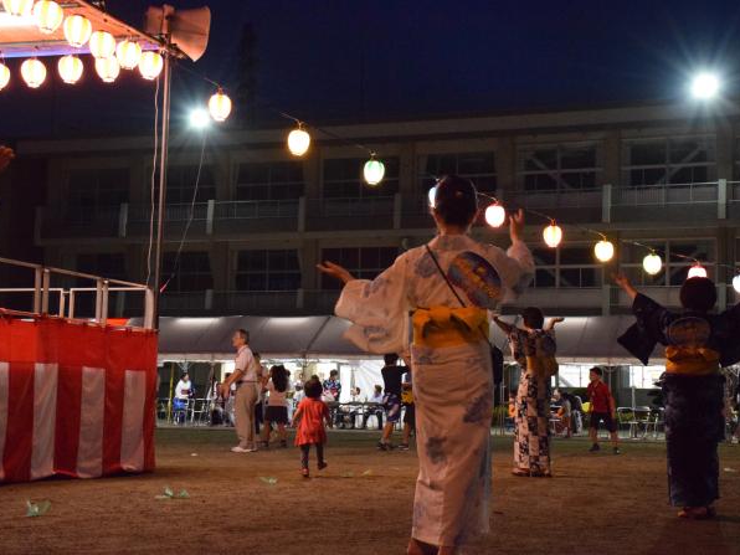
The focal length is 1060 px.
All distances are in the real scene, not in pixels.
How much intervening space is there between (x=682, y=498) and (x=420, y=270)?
3723 mm

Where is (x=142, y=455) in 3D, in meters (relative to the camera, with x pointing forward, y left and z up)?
(11.73, 2.51, -1.96)

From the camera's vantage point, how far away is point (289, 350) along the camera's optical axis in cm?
3326

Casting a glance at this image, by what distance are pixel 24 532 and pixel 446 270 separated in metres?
3.43

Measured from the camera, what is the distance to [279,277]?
38.2m

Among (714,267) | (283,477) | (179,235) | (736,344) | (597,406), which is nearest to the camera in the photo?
(736,344)

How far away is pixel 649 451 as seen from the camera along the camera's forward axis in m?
19.2

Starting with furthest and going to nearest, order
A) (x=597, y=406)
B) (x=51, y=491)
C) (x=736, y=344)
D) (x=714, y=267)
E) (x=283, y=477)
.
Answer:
(x=714, y=267) → (x=597, y=406) → (x=283, y=477) → (x=51, y=491) → (x=736, y=344)

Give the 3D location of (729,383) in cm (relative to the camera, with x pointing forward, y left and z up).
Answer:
(2735, -932, -274)

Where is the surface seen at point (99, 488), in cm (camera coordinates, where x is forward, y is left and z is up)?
(980, 248, -194)

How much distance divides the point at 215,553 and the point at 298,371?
30.1 metres

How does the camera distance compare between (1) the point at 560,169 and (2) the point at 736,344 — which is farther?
(1) the point at 560,169

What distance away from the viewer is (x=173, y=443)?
760 inches

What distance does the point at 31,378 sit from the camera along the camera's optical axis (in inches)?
406

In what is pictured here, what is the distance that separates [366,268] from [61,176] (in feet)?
42.4

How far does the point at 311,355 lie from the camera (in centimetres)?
3269

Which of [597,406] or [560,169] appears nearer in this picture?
[597,406]

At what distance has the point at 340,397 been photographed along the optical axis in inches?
1360

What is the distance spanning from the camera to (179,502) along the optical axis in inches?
338

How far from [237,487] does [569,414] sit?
17.0 metres

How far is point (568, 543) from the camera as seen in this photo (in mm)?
6539

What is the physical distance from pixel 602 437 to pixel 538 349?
1621 cm

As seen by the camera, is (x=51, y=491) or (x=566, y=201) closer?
(x=51, y=491)
